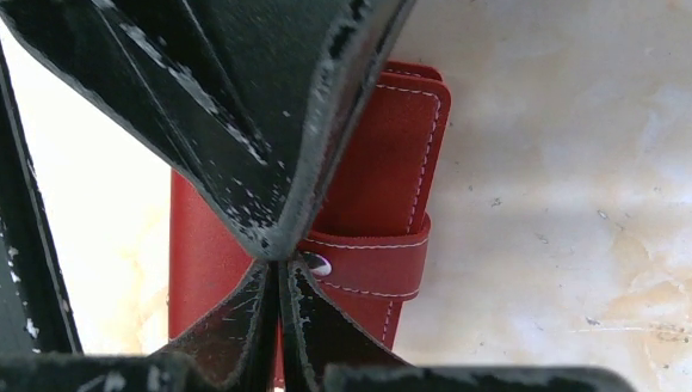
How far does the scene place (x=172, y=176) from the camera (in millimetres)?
153

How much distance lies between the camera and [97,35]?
0.09 m

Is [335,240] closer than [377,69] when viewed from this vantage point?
No

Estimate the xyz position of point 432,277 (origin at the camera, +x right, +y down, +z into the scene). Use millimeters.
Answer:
(27, 26, 170)

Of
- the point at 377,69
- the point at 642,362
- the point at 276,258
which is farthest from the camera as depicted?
the point at 642,362

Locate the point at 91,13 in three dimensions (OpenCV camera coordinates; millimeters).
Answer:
(-45, -32, 86)

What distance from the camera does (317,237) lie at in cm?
13.8

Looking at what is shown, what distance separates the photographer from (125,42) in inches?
3.57

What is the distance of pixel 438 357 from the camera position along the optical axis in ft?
0.59

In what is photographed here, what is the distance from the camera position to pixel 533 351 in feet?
0.58

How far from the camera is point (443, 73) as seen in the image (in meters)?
0.14

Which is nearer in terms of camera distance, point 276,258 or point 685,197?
point 276,258

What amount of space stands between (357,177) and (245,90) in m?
0.05

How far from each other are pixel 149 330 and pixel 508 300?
13.1 centimetres

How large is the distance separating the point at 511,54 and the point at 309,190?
7.5 centimetres

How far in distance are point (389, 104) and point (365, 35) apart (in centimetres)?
6.7

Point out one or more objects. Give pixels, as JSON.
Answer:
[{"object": "small metal snap", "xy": [319, 265]}]

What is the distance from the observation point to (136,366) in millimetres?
32
